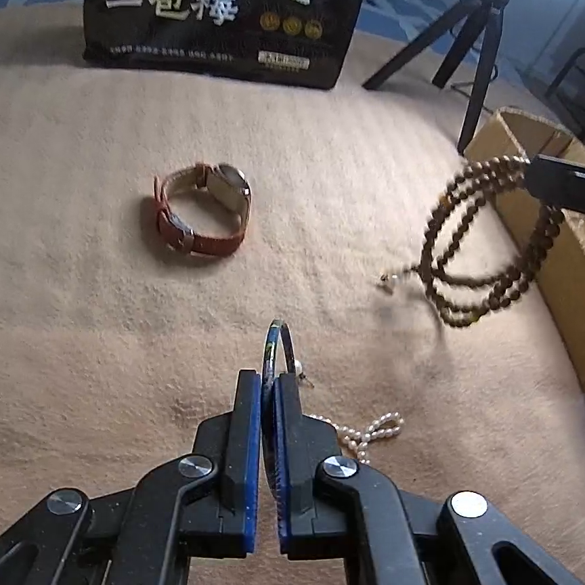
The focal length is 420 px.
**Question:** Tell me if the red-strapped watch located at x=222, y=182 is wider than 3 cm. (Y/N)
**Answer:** Y

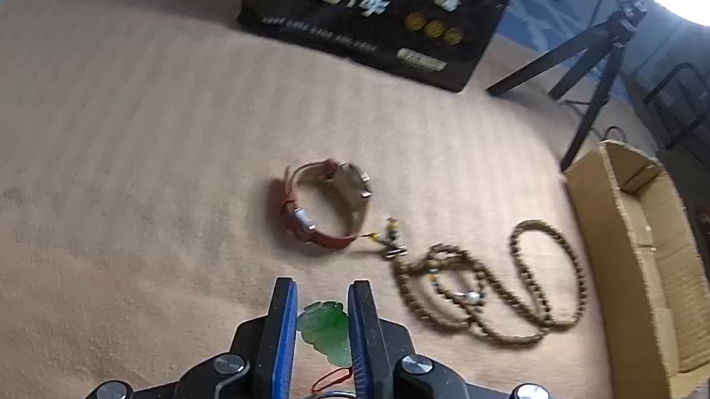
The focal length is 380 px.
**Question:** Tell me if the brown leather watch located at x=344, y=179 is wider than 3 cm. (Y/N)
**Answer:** Y

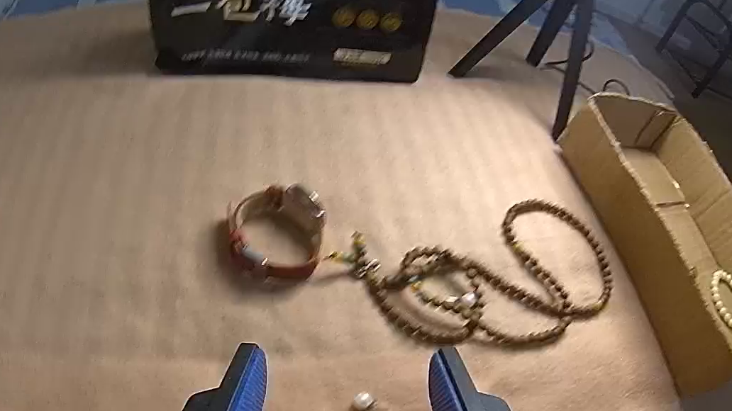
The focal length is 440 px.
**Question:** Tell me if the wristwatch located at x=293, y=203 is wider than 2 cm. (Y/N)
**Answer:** Y

